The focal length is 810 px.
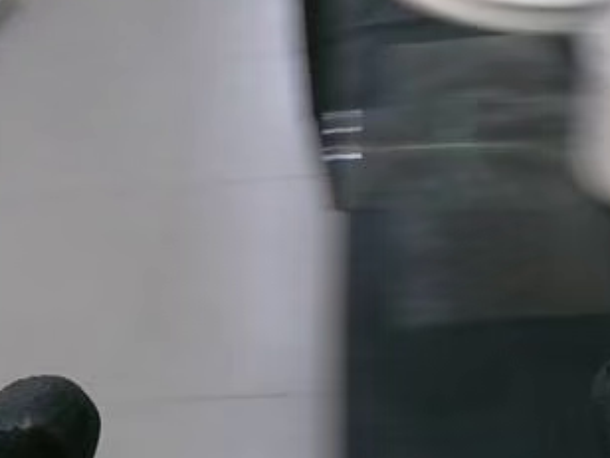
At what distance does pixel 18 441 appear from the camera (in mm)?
77

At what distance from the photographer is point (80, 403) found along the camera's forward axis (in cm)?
9.3

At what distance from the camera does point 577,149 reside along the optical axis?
357 millimetres

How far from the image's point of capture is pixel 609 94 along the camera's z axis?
30.5 cm

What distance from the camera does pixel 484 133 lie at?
1.224ft

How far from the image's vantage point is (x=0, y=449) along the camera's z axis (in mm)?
75
